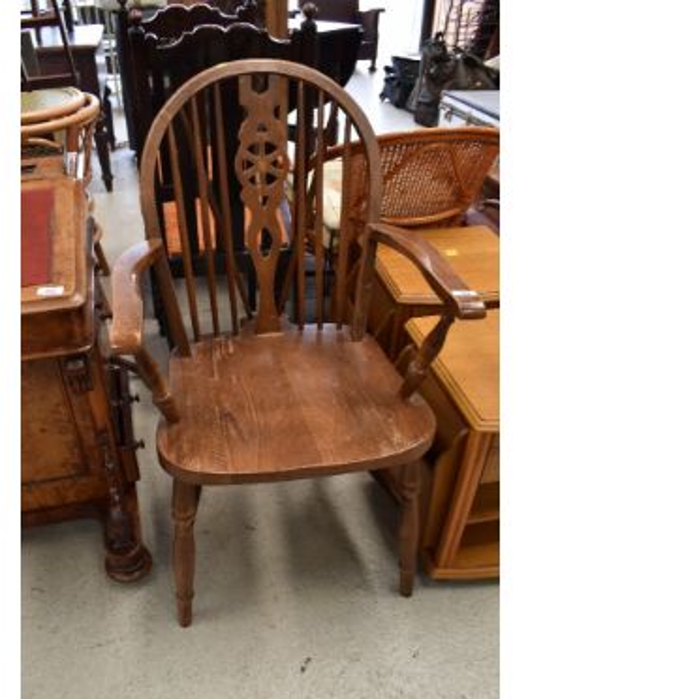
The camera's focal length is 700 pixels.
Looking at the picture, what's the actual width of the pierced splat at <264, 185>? roughly 0.09 metres
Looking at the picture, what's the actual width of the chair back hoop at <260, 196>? roughly 0.52 metres
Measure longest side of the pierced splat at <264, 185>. roughly 0.53 metres
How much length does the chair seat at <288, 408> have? roughly 0.51 metres
